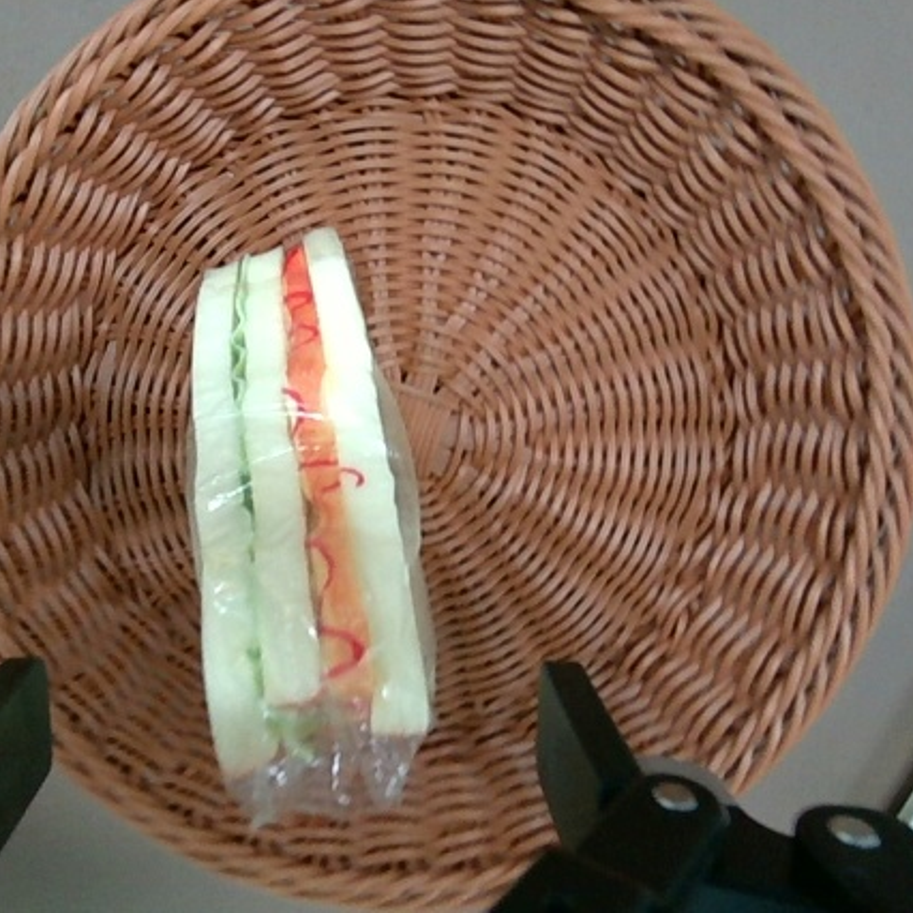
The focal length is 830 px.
If you push the sandwich toward the centre of the photo, on which side of it are you, left or right?
=> left
If the basket at (614, 271) were slid straight up to the top edge of the photo, would it still be in the left half?
=> no
